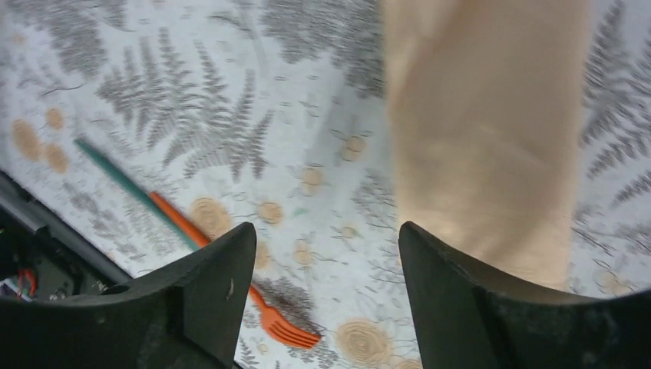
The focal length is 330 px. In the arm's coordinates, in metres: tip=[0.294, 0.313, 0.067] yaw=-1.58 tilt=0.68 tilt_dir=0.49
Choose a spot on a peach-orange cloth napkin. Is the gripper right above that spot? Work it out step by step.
Peach-orange cloth napkin: at (484, 57)
Going straight down, the gripper lands at: (364, 190)
Gap right in the picture ≈ 0.059 m
Gap up in the picture ≈ 0.075 m
Picture right, in the arm's axes = (cos(yaw), sin(yaw)) = (cos(-1.58), sin(-1.58)) = (-0.009, -1.000)
Picture up, in the arm's axes = (-sin(yaw), cos(yaw)) = (1.000, -0.009)
Move = gap right × picture right + gap up × picture up = 0.059 × (-0.009, -1.000) + 0.075 × (1.000, -0.009) = (0.074, -0.060) m
Target = tip + move = (0.294, 0.313) + (0.074, -0.060) = (0.368, 0.253) m
Distance to move = √(0.074² + (-0.060)²) = 0.095 m
Lined up (within 0.02 m)? 0.095 ≥ 0.02, so no
